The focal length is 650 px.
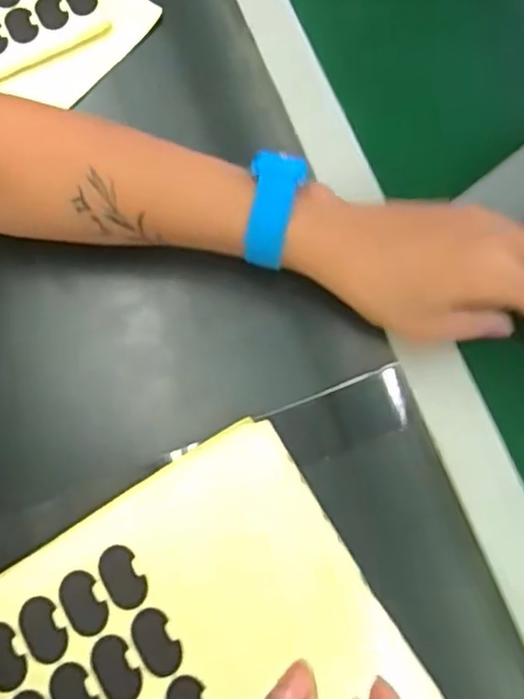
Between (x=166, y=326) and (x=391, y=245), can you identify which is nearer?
(x=391, y=245)

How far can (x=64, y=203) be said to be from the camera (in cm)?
30.8

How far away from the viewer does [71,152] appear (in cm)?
29.9

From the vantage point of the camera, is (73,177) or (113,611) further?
(113,611)

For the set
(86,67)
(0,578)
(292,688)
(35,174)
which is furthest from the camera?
(86,67)

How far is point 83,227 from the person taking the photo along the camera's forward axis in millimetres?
322

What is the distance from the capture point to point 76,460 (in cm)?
35.0

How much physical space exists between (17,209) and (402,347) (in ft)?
0.718

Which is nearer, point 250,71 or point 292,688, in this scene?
point 292,688

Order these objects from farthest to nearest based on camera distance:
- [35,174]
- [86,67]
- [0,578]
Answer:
1. [86,67]
2. [0,578]
3. [35,174]

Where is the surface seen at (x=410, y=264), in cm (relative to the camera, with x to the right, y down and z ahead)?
(7.0, -4.2, 31.6)

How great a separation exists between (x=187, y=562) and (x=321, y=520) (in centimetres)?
7.0

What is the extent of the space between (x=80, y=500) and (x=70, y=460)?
0.068 ft

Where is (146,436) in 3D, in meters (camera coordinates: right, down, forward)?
(-0.063, 0.044, 0.356)

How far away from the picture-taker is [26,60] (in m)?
0.382

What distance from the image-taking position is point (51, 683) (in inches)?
13.12

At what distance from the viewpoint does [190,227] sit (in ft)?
1.062

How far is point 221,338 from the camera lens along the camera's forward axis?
1.222 ft

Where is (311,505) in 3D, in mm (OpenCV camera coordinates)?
(23, 76, 356)

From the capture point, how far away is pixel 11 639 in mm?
332

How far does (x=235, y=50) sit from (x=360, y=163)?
0.381 ft

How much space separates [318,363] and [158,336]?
0.297 ft

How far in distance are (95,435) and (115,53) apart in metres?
0.244
